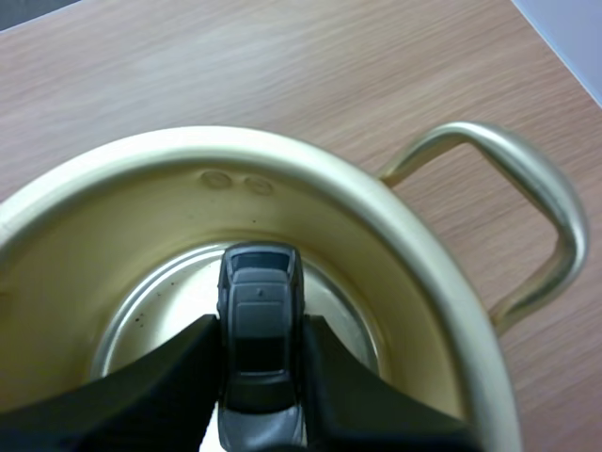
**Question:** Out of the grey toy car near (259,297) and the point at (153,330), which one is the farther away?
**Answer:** the point at (153,330)

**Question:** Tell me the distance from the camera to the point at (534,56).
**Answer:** roughly 19.8 cm

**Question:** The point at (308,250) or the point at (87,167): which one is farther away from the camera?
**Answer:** the point at (308,250)

